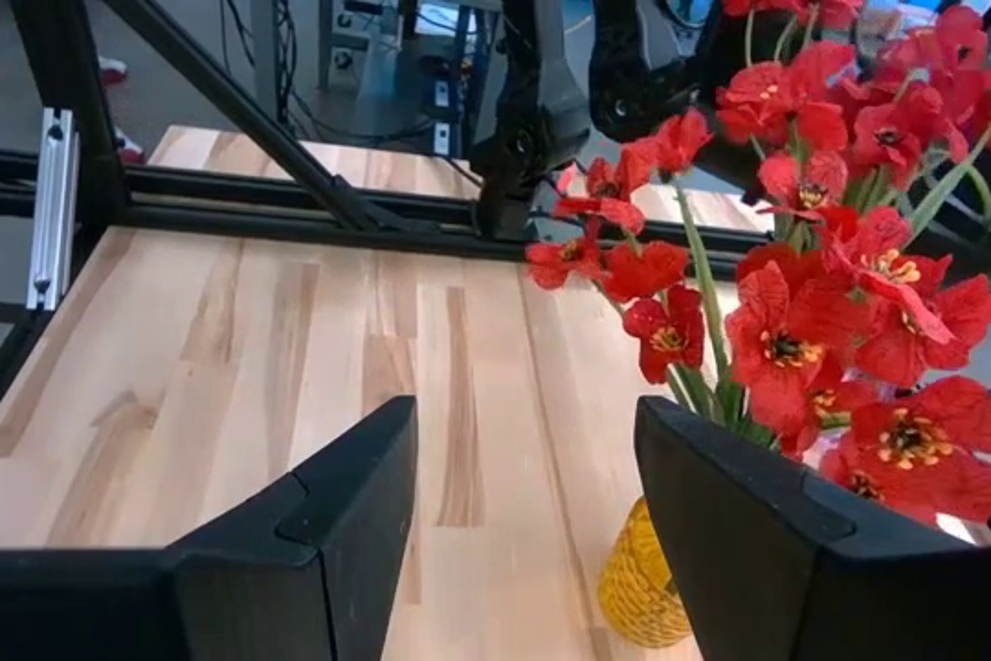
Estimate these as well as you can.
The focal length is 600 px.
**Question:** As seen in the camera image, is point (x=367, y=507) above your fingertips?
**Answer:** no

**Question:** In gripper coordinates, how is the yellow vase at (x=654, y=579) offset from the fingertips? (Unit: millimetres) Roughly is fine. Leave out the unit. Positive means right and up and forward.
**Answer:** (80, -186, 154)

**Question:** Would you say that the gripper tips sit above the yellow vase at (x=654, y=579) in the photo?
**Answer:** yes

